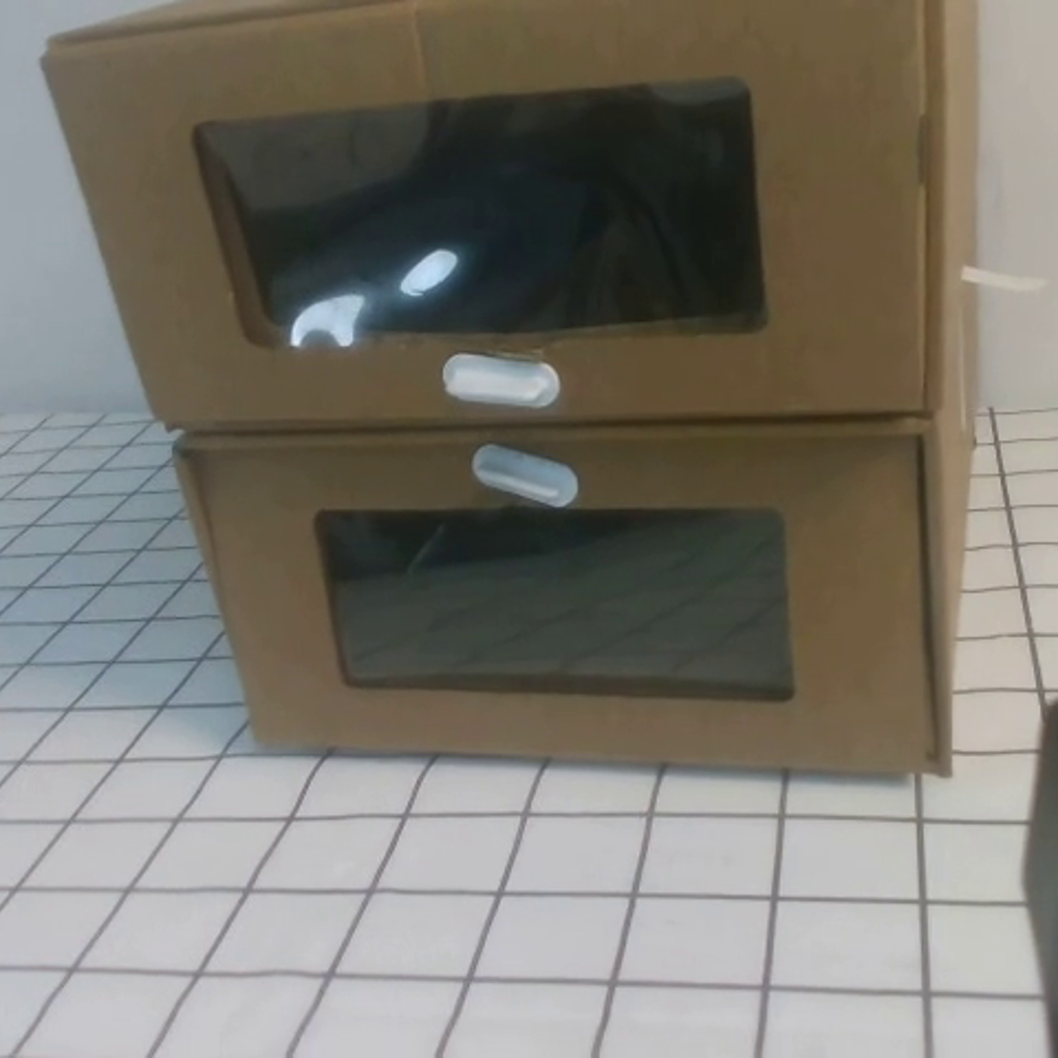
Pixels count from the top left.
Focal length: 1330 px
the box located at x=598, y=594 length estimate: 29.2 centimeters
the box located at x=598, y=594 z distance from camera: 50.0 centimeters
